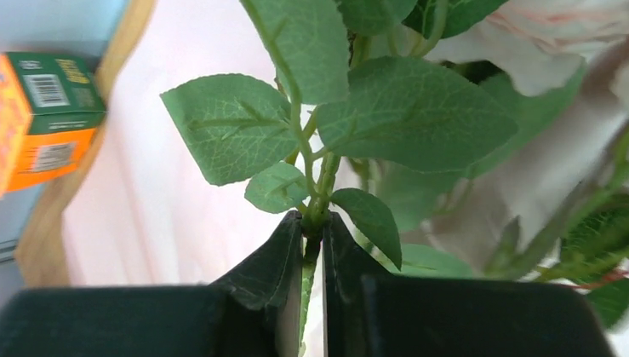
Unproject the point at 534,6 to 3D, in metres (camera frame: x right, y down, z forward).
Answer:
(0.080, -0.062, 0.130)

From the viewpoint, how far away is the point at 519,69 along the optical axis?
0.136m

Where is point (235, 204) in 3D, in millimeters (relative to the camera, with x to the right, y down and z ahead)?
(-58, 19, 269)

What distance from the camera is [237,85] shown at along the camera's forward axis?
97 mm

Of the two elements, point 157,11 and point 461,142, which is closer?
point 461,142

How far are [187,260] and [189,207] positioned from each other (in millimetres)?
48

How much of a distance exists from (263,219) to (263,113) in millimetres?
162

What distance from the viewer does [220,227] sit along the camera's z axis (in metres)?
0.283

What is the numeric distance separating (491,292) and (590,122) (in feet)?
0.479

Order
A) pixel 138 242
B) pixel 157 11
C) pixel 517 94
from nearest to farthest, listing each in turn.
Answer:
pixel 517 94 → pixel 157 11 → pixel 138 242

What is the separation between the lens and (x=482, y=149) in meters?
0.101

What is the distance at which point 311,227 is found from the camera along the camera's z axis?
0.130 meters

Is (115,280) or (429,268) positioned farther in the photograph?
(115,280)

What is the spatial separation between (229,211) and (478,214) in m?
0.175

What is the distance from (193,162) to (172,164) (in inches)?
1.15

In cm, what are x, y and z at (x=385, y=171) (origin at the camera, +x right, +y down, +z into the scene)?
(2.9, -0.3, 15.0)

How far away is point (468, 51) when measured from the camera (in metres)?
0.141

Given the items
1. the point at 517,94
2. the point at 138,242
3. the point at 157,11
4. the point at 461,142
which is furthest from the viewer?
the point at 138,242

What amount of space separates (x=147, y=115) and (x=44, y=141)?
11.6cm

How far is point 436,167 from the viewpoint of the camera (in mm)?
105

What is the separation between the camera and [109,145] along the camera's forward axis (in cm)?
36.4

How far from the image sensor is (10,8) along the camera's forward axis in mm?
299

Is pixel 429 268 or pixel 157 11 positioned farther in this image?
pixel 157 11
